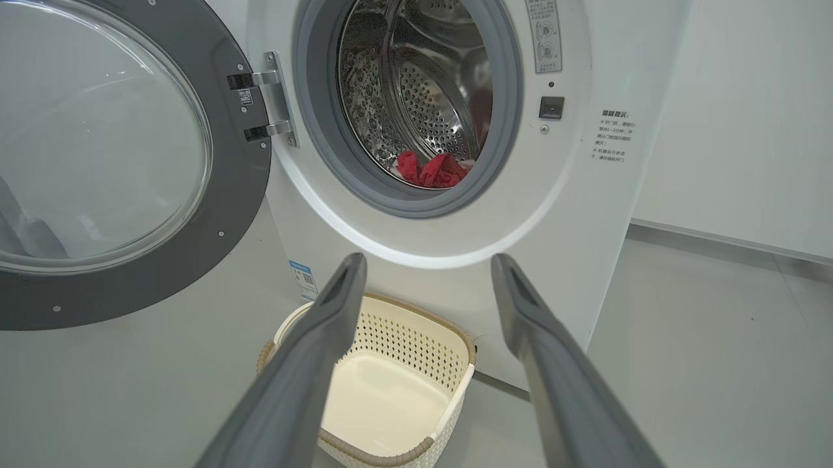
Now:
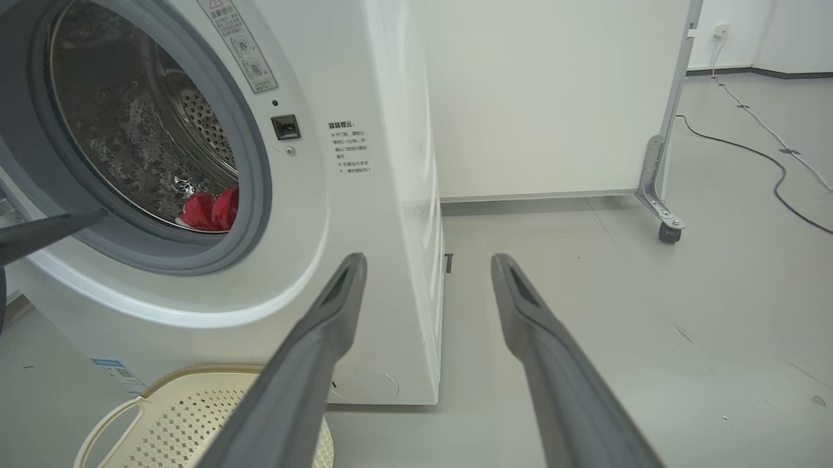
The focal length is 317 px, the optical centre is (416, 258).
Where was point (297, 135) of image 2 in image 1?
[557, 116]
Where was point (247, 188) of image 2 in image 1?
[489, 153]
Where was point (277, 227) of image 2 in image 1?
[496, 193]
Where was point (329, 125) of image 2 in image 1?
[603, 112]
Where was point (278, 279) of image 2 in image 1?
[472, 239]
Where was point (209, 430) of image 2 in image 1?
[358, 347]
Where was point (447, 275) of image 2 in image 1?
hidden
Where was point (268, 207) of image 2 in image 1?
[497, 174]
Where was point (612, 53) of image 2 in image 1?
out of view
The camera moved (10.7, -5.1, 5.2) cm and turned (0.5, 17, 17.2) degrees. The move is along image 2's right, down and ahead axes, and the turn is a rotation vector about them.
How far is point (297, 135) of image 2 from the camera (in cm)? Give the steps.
In image 1: (557, 116)
Lens distortion: small
With the camera's turn undone = (557, 116) rotated by (-0.5, -17, -17.2) degrees = (412, 108)
Parallax in x = 412 - 297 = 115 px
Pixels from centre = 412 - 416 = -4 px
Depth = (focal length * move right - pixels from centre * move ahead) / parallax = (317 * 10.7 - (-4) * 5.2) / 115 = (3391.9 - (-20.8)) / 115 = 3412.7 / 115 = 29.7 cm
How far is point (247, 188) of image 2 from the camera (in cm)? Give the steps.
In image 1: (489, 153)
Lens distortion: small
With the camera's turn undone = (489, 153) rotated by (-0.5, -17, -17.2) degrees = (362, 154)
Parallax in x = 362 - 247 = 115 px
Pixels from centre = 362 - 416 = -54 px
Depth = (focal length * move right - pixels from centre * move ahead) / parallax = (317 * 10.7 - (-54) * 5.2) / 115 = (3391.9 - (-280.8)) / 115 = 3672.7 / 115 = 31.9 cm
